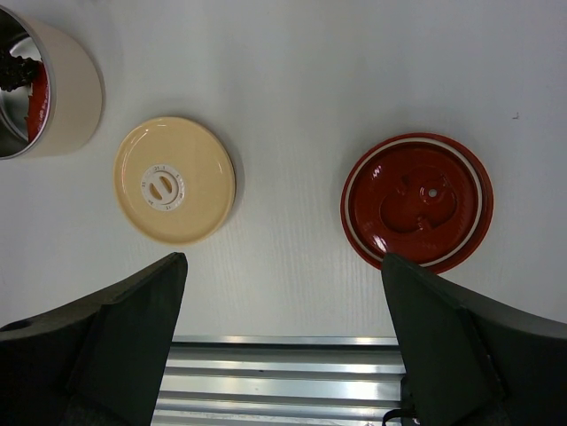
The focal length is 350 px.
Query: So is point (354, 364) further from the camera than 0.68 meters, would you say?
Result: No.
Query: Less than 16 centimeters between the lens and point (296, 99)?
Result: No.
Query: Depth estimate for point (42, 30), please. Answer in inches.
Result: 10.3 inches from the camera.
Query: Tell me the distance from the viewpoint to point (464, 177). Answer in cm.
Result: Depth: 27.0 centimeters.
